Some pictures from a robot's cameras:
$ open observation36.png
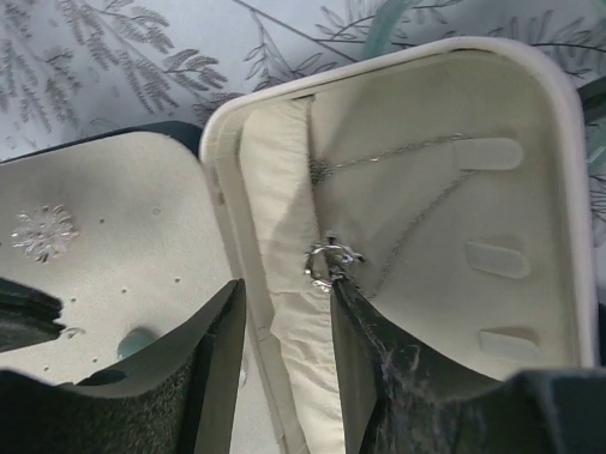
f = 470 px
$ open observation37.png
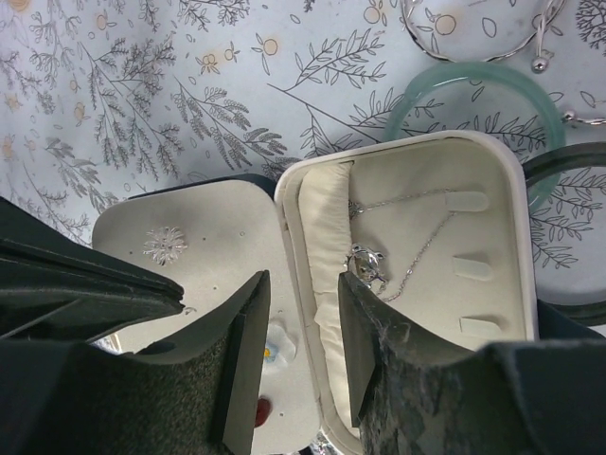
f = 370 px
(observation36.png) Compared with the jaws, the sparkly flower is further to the left in the image.
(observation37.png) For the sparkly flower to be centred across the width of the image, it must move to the right.
